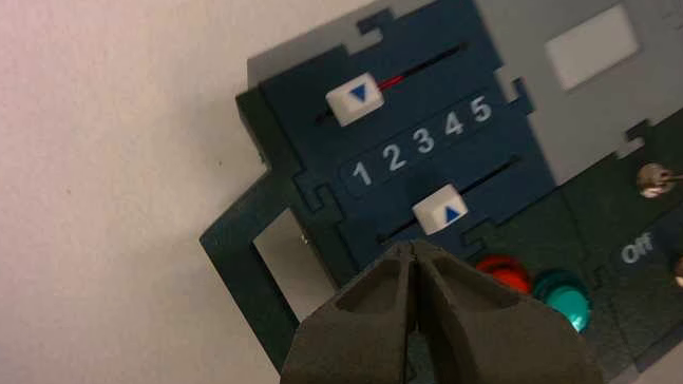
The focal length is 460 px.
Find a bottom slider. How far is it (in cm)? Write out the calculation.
Location: (440, 212)
Endpoints: (419, 223), (461, 196)
Size in pixels = √((461 - 419)² + (223 - 196)²) = 50 px
Physical size ≈ 2.0 cm
Depth = focal length · physical size / size in pixels = 460 · 2.0 / 50 = 18.4 cm
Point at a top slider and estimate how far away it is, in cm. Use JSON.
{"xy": [354, 97], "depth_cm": 16.8}
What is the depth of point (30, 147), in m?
0.228
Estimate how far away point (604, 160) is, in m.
0.218
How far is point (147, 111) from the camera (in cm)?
24.2
